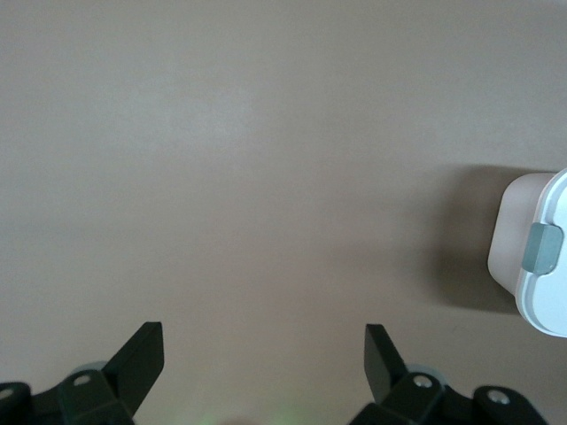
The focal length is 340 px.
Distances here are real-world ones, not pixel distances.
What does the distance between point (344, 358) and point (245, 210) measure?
0.328m

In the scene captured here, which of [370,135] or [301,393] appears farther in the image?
[301,393]

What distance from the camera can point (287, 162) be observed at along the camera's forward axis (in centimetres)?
58.5

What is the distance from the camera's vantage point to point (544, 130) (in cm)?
55.0

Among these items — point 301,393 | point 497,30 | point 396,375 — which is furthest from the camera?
point 301,393

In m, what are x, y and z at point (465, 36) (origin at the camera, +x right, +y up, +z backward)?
(0.282, 0.283, -0.535)

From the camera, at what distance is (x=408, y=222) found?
588mm

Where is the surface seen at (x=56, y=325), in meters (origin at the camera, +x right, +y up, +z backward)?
(-0.452, -0.215, -0.669)

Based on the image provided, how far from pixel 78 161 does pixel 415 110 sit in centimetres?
59.1

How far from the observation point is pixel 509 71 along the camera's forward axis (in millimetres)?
541

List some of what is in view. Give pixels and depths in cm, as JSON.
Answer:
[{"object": "box", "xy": [537, 257], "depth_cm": 43.3}]

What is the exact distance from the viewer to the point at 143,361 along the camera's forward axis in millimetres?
133

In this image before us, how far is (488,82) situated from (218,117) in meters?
0.442

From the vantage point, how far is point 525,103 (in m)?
0.546

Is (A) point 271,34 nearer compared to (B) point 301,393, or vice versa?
(A) point 271,34

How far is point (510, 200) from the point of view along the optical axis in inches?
20.99

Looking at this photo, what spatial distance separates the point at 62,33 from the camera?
22.69 inches

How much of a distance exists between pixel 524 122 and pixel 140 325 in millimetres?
764
